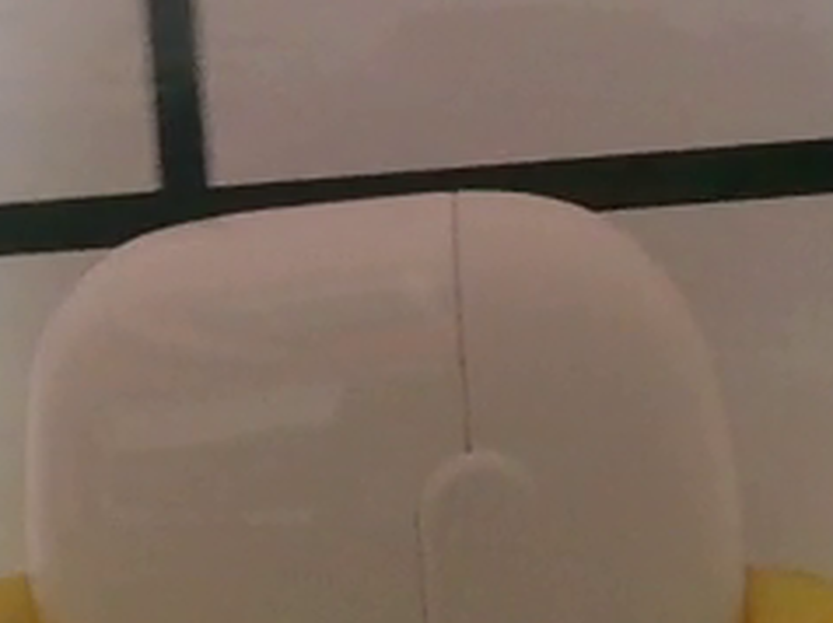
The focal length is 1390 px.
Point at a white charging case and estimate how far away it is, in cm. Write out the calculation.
Location: (386, 519)
Opposite edges: (33, 551), (740, 551)
Size in the image = 740 − 33 = 707 px
True size ≈ 4.3 cm
Distance from the camera = focal length × true size / size in the image = 1390 × 4.3 / 707 = 8.5 cm
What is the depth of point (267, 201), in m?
0.102
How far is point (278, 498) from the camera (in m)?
0.082
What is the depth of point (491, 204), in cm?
8.6
